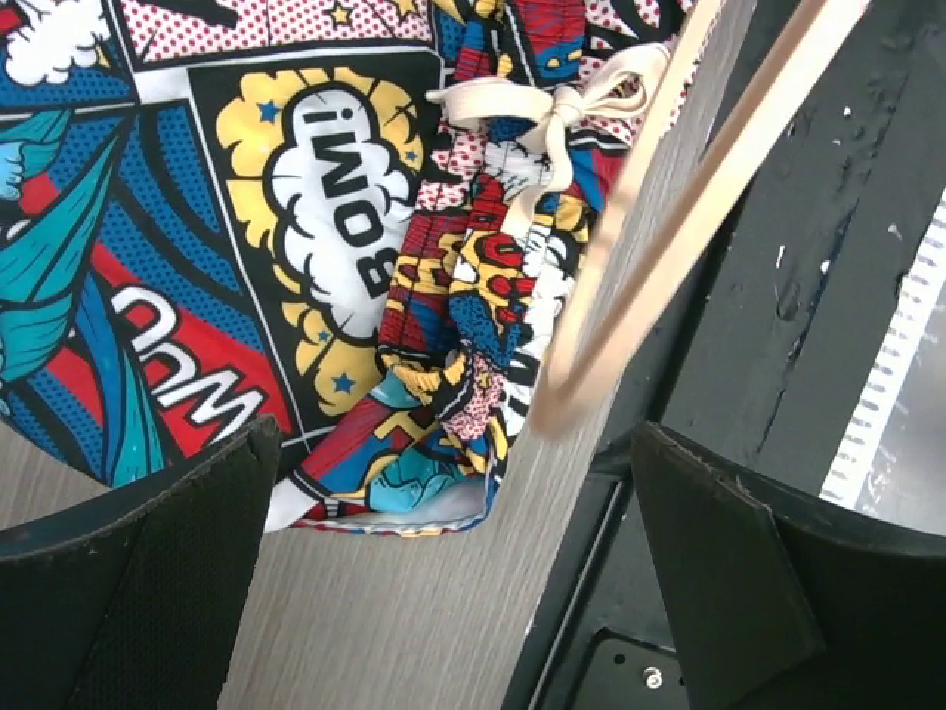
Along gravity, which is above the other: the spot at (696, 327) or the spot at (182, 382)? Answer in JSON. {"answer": "spot at (182, 382)"}
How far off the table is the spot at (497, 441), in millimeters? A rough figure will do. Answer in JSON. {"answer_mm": 49}
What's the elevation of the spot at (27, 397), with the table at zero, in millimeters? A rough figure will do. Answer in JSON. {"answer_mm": 40}
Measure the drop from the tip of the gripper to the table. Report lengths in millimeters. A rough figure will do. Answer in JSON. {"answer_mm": 162}
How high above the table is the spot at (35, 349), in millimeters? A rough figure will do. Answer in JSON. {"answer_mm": 46}
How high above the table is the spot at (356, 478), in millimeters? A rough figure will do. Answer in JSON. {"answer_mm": 37}
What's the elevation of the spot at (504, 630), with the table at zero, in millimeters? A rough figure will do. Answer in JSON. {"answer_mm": 0}
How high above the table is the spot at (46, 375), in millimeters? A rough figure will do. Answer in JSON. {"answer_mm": 42}
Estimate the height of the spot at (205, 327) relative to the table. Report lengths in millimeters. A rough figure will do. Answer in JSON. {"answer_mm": 29}
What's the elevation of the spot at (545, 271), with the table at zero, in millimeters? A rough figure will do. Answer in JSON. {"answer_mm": 23}
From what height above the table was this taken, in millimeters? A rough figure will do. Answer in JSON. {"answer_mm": 310}
